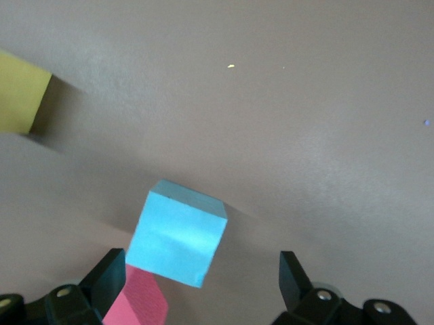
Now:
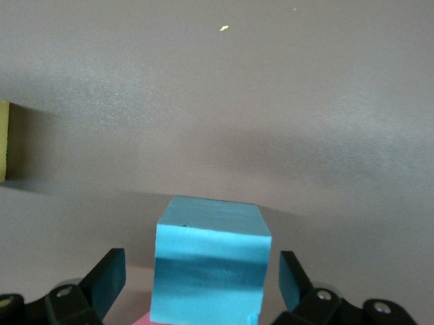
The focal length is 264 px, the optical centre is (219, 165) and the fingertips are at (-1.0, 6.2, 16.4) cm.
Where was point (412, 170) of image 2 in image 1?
[340, 203]
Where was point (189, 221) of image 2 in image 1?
[172, 195]
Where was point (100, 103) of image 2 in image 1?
[124, 94]
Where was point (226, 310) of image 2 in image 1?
[182, 266]
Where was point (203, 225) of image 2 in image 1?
[182, 200]
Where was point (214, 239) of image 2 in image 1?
[186, 211]
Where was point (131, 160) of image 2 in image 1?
[135, 143]
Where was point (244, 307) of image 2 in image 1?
[195, 267]
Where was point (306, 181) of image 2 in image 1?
[262, 192]
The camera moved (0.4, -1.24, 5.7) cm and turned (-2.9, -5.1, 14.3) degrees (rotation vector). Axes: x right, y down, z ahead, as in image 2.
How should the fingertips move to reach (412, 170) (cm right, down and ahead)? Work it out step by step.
Match in image 1: (340, 203)
Lens distortion: small
Corrected for the turn = (340, 203) rotated by (2.9, 5.1, -14.3) degrees = (373, 156)
Disparity in x = 373 - 412 = -39 px
Pixels from centre = 373 - 219 = 154 px
Depth = (focal length · move right - pixels from centre · move ahead) / disparity = (264 · 0.4 - 154 · 5.7) / (-39) = (105.6 - 877.8) / (-39) = -772.2 / (-39) = 19.8 cm
Right of the camera ≈ 14.7 cm
Down from the camera ≈ 0.4 cm
From the fingertips = (right, down, depth) - fingertips = (14.7, 0.4, 19.8) - (-1.0, 6.2, 16.4) = (15.7, -5.8, 3.4) cm
If I closed now, would that point be between the fingertips? no
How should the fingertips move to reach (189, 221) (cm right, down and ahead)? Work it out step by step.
Match in image 1: (172, 195)
Lens distortion: small
Corrected for the turn = (172, 195) rotated by (2.9, 5.1, -14.3) degrees = (203, 189)
Disparity in y = 189 - 221 = -32 px
Pixels from centre = 189 - 165 = 24 px
Depth = (focal length · move down - pixels from centre · move ahead) / disparity = (264 · (-1.24) - 24 · 5.7) / (-32) = (-327.36 - 136.8) / (-32) = -464.16 / (-32) = 14.5 cm
Right of the camera = (x - centre x) · depth / focal length = (189 - 219) · 14.5 / 264 = -1.6 cm
Down from the camera = (y - centre y) · depth / focal length = (221 - 165) · 14.5 / 264 = 3.1 cm
From the fingertips = (right, down, depth) - fingertips = (-1.6, 3.1, 14.5) - (-1.0, 6.2, 16.4) = (-0.6, -3.1, -1.9) cm
If I closed now, would that point be between the fingertips? no
